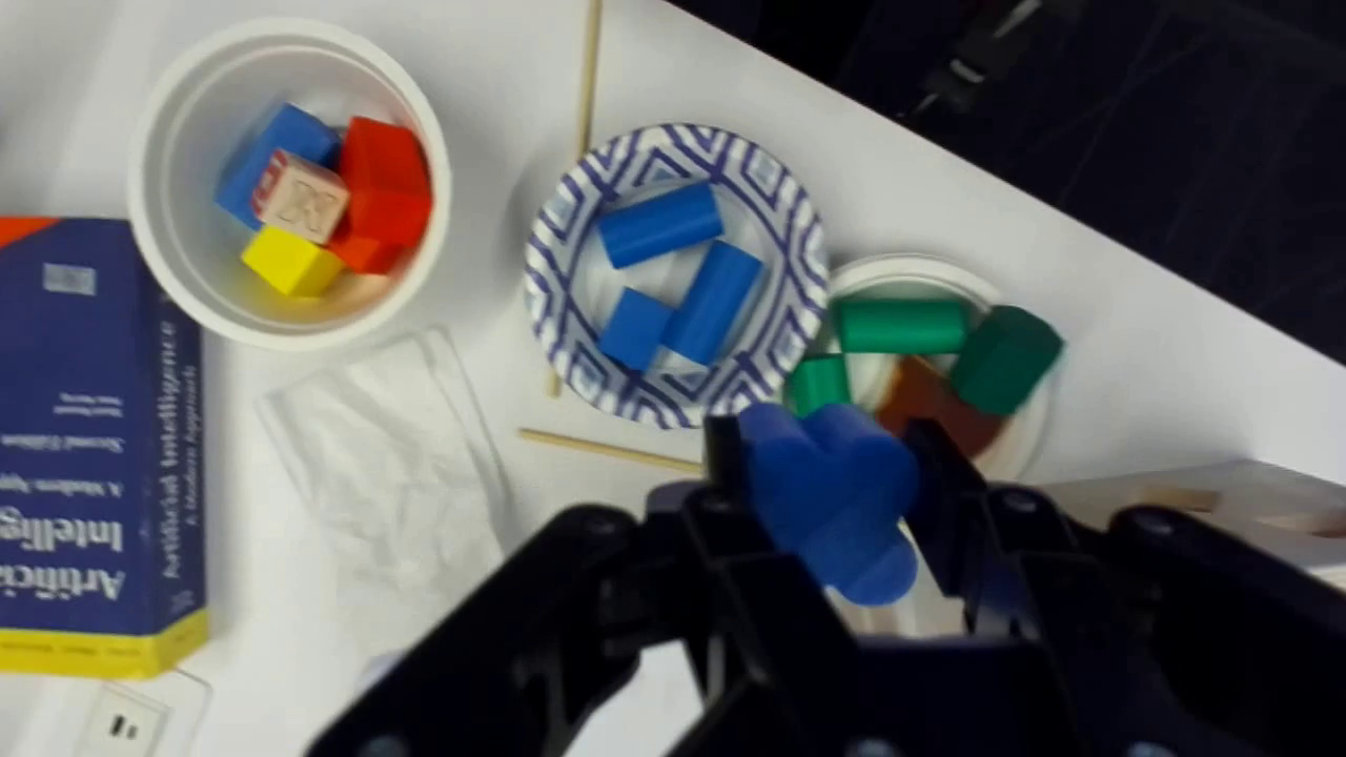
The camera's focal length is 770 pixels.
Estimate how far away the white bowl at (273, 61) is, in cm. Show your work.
Real size ≈ 15.9 cm
Edges: (129, 172), (449, 196)
Size in pixels = sqrt((449 - 129)^2 + (196 - 172)^2) = 321 px
Depth = focal length * real size / size in pixels = 770 * 15.9 / 321 = 38.1 cm
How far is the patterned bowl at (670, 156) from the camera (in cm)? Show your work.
Real size ≈ 15.3 cm
Edges: (532, 325), (820, 224)
Size in pixels = sqrt((820 - 532)^2 + (325 - 224)^2) = 305 px
Depth = focal length * real size / size in pixels = 770 * 15.3 / 305 = 38.6 cm
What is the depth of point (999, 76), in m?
1.125
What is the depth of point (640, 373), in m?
0.421
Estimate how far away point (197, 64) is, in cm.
36.8
